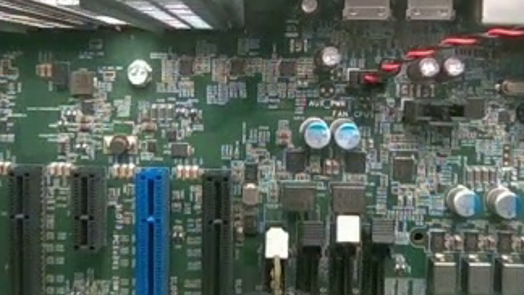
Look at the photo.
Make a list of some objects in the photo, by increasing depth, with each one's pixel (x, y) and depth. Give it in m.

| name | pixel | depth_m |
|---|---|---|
| white plastic connector | [348, 226] | 0.182 |
| white plastic connector | [277, 240] | 0.183 |
| black plastic connector | [413, 111] | 0.190 |
| black plastic connector | [88, 187] | 0.194 |

